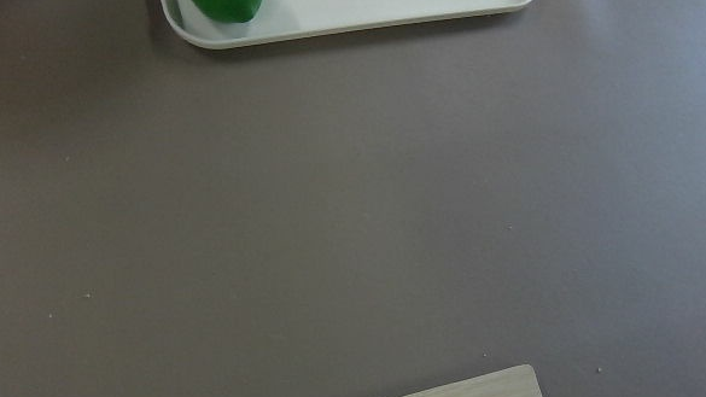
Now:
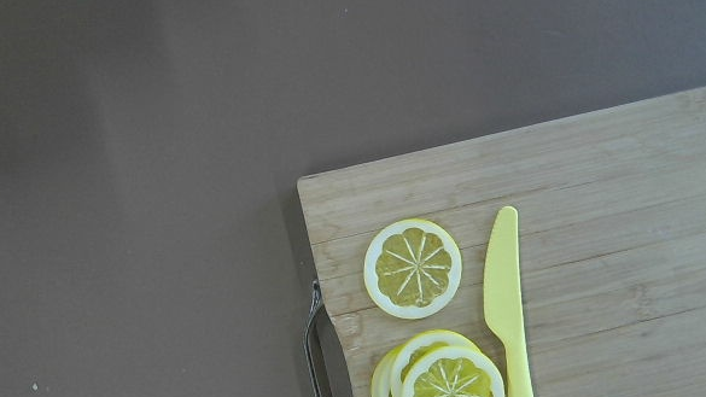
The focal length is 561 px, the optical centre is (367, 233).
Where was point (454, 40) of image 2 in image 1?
[167, 346]
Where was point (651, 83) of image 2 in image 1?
[374, 387]
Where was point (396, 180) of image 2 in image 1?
out of view
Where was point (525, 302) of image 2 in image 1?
out of view
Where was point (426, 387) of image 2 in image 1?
out of view
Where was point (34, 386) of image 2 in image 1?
out of view
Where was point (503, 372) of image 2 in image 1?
out of view
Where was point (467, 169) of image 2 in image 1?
out of view
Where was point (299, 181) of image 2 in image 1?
out of view
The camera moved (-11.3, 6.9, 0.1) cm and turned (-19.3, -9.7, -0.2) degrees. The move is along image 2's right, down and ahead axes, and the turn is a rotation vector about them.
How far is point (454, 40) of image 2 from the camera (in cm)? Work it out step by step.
Same point in image 1: (167, 346)
Lens distortion: small
Corrected for the turn = (167, 346) rotated by (19.3, 9.7, 0.2) degrees = (271, 153)
Shift in x = 271 − 454 = -183 px
Pixels from centre = 271 − 367 = -96 px
Depth = (focal length × move right − pixels from centre × move ahead) ÷ shift = (561 × (-11.3) − (-96) × 0.1) ÷ (-183) = (-6339.3 − (-9.6)) ÷ (-183) = -6329.7 ÷ (-183) = 34.6 cm
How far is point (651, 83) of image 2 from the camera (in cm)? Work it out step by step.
Same point in image 1: (374, 387)
Lens distortion: small
Corrected for the turn = (374, 387) rotated by (19.3, 9.7, 0.2) degrees = (469, 195)
Shift in x = 469 − 651 = -182 px
Pixels from centre = 469 − 367 = 102 px
Depth = (focal length × move right − pixels from centre × move ahead) ÷ shift = (561 × (-11.3) − 102 × 0.1) ÷ (-182) = (-6339.3 − 10.2) ÷ (-182) = -6349.5 ÷ (-182) = 34.9 cm
